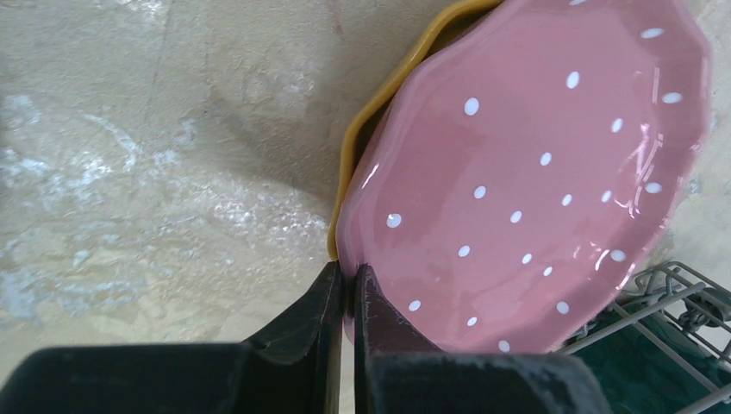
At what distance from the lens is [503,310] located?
0.212 m

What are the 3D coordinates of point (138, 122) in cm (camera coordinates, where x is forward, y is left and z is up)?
(13.3, 8.4, 3.1)

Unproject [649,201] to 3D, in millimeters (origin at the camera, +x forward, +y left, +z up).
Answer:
(205, -156, 4)

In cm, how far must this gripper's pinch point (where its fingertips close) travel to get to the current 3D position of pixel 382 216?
2.6

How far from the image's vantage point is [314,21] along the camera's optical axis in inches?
5.29

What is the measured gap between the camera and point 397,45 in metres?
0.149

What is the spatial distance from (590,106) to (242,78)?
15.6 cm

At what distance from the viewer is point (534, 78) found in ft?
0.511

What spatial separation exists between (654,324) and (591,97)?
0.210 meters

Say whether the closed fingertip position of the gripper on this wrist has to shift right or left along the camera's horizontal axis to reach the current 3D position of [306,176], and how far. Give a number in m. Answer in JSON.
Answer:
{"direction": "left", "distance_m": 0.021}

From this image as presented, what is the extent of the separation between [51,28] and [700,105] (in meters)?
0.269

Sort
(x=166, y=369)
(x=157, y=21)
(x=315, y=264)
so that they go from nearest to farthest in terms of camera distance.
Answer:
(x=166, y=369), (x=157, y=21), (x=315, y=264)

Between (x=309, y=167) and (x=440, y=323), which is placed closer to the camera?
(x=309, y=167)

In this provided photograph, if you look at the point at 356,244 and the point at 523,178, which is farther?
the point at 523,178

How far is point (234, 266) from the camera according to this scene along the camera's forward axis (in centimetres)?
17.6

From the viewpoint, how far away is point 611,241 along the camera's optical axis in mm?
215

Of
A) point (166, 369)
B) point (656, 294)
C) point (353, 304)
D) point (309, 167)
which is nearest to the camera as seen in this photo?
point (166, 369)

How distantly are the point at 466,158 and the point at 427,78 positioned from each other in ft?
0.135

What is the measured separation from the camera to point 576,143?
0.182m

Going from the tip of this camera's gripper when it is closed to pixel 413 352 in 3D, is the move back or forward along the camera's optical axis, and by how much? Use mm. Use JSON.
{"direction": "back", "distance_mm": 77}

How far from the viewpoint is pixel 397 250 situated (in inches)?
6.51

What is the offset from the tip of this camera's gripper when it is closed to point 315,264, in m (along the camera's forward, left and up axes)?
(0.043, 0.021, -0.004)

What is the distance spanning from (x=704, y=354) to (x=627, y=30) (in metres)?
0.241

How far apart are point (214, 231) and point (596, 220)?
203 mm

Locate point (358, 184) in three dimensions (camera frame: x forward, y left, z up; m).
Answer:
(0.140, 0.005, 0.009)

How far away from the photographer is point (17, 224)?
0.137 meters
